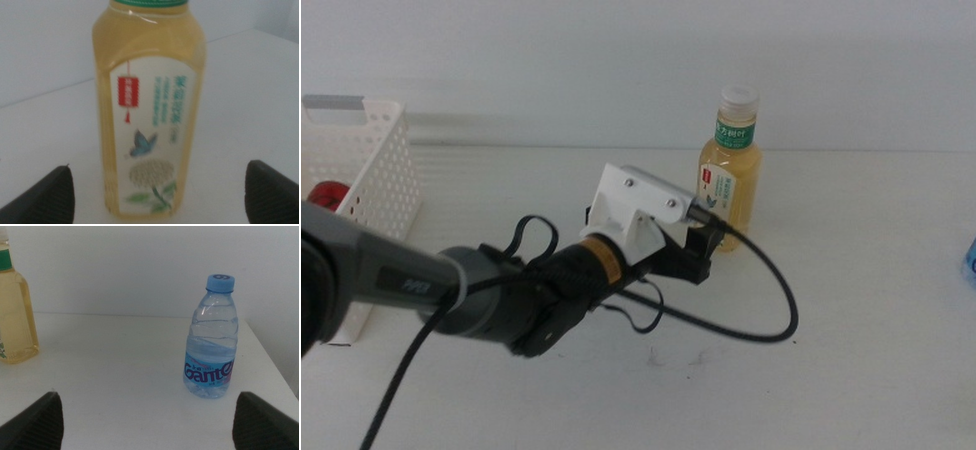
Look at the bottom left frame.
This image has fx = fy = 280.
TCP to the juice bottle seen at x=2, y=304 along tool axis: 29.4 centimetres
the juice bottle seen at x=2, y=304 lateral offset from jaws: 19.5 centimetres to the left
